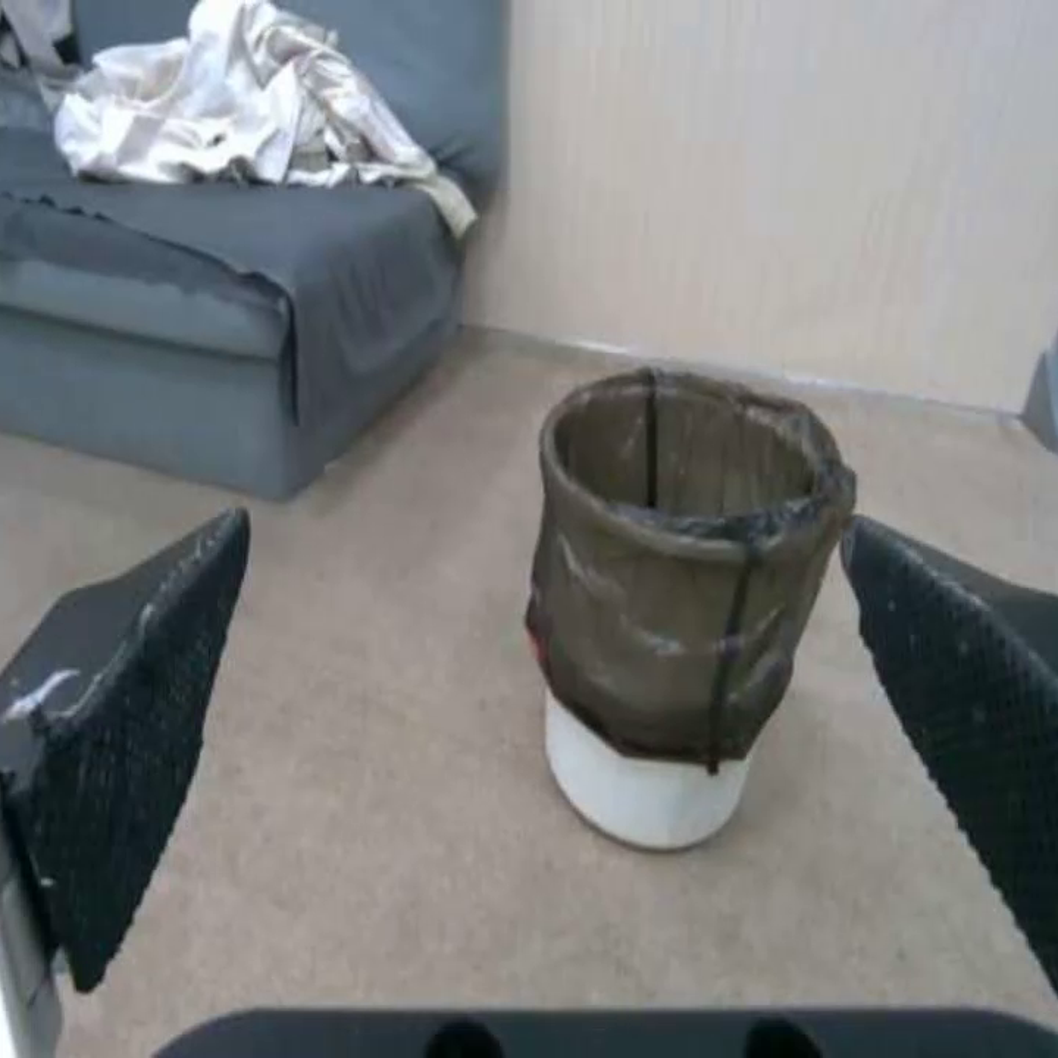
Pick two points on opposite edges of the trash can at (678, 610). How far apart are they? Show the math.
True span ≈ 21.8 cm
Opposite edges: (533, 554), (795, 655)
Span in the image = √((795 − 533)² + (655 − 554)²) = 281 px
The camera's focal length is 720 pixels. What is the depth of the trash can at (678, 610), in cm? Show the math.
Distance = focal length × true span / span in the image = 720 × 21.8 / 281 = 55.9 cm
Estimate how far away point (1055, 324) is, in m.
1.35
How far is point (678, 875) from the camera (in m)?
0.60
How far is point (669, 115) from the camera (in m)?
1.41
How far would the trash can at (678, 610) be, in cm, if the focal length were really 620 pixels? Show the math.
Distance = focal length × true span / span in the image = 620 × 21.8 / 281 = 48.1 cm
